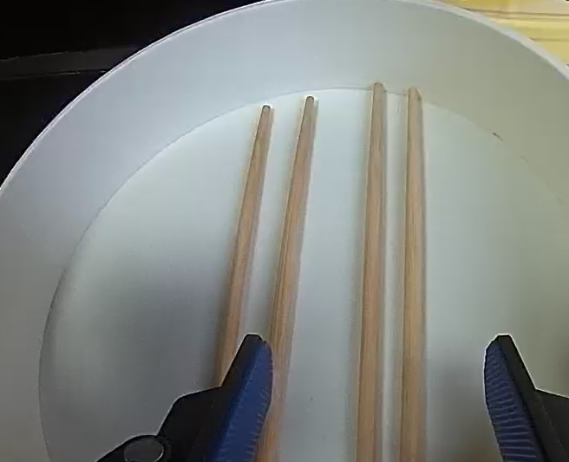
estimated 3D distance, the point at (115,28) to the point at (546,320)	367 mm
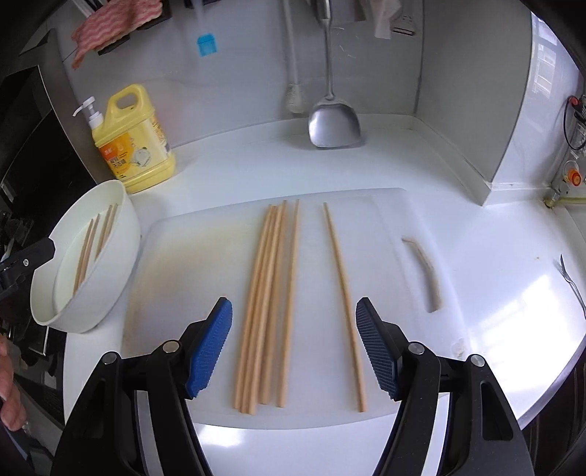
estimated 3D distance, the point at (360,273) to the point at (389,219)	90 mm
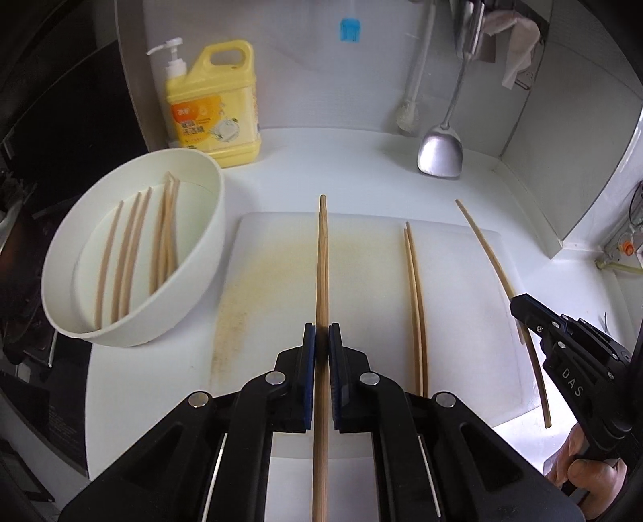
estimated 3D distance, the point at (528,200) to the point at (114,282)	733 mm
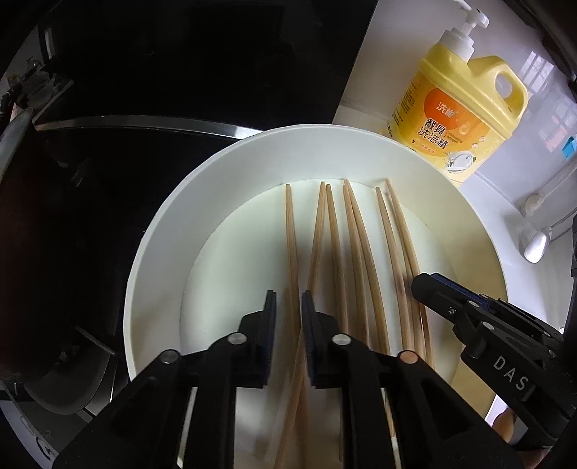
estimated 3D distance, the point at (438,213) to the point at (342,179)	107 mm
